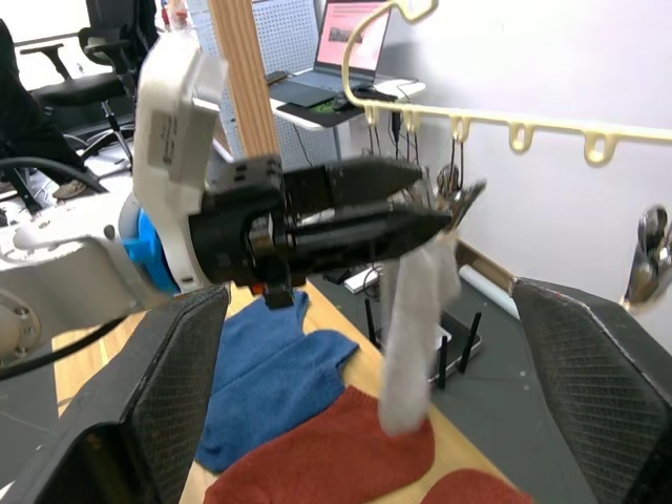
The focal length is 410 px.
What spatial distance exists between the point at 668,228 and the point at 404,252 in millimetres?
132

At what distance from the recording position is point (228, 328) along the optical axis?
448mm

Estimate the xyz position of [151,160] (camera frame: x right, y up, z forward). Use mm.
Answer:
(-67, 32, 147)

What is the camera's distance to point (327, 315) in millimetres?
456

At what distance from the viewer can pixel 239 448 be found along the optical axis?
0.34 meters

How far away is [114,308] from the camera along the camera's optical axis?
20.2 centimetres

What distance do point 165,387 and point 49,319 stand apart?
17.1 centimetres

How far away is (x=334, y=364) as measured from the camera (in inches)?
15.36

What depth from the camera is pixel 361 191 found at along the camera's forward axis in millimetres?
212

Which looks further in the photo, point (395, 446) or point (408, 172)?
point (395, 446)

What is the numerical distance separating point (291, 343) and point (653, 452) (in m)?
0.38

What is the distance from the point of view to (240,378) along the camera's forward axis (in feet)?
1.29

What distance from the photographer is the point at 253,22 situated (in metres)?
0.46

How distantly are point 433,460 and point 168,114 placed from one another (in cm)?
30.9

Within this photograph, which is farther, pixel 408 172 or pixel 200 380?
pixel 408 172

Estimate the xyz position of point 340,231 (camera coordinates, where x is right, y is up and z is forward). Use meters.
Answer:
(0.002, 0.008, 0.179)

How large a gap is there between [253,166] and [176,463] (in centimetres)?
14.4

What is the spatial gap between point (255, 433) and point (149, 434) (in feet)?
1.03

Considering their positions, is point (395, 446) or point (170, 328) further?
point (395, 446)

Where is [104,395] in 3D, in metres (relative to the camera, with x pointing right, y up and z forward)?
(-0.035, -0.022, 0.061)

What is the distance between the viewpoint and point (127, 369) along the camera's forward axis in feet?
0.22

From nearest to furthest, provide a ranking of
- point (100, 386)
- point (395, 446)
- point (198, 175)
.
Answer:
point (100, 386) < point (198, 175) < point (395, 446)

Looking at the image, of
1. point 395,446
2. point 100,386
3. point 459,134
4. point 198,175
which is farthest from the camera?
point 395,446
